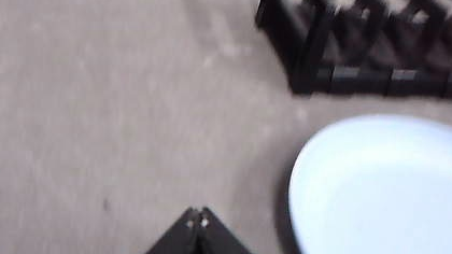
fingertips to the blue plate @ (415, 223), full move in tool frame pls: right 13.4 centimeters, down 9.0 centimeters, forward 14.6 centimeters
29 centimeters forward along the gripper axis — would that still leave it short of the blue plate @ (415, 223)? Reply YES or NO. NO
